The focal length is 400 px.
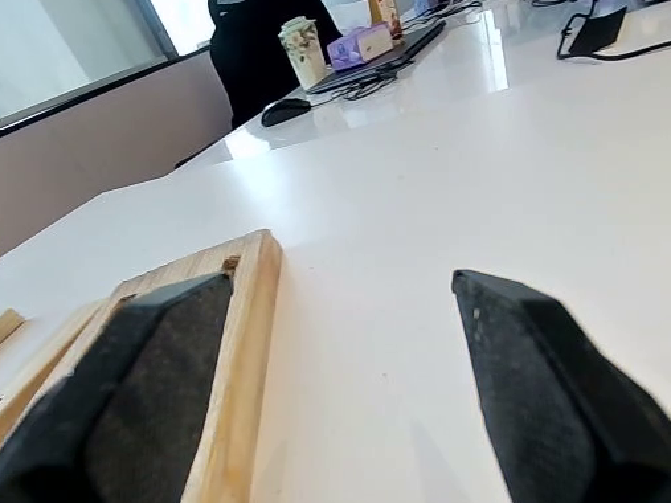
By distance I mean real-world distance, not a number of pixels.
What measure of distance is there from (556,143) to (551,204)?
3.32 inches

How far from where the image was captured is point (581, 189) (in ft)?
0.76

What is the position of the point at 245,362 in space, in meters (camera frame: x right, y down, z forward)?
(-0.043, 0.053, 0.196)

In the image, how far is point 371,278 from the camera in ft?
0.79

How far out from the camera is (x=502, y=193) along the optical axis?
26.3cm

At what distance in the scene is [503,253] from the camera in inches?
8.37

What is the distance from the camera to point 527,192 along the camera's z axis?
9.90 inches

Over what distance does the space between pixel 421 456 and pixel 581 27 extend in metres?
0.59

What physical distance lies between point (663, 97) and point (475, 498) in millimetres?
315

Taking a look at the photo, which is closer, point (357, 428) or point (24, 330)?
point (357, 428)

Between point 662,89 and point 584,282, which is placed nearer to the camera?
point 584,282

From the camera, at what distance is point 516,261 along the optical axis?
0.668 ft

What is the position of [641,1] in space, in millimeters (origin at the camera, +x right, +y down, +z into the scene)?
(387, -316, 497)

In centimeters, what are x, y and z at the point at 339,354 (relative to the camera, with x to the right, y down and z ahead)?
(0.2, 5.1, 19.9)

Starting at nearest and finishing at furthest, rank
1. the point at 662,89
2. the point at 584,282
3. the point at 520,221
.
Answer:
the point at 584,282
the point at 520,221
the point at 662,89

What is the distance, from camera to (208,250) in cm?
31.0

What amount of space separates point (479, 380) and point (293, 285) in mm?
193

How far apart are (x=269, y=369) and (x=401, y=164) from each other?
0.778 feet

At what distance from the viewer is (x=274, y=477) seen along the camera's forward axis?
0.16 m

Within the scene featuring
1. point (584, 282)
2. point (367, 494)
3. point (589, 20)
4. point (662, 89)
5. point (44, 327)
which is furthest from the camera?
point (589, 20)

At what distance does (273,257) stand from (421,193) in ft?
0.40

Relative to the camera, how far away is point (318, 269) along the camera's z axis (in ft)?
0.90
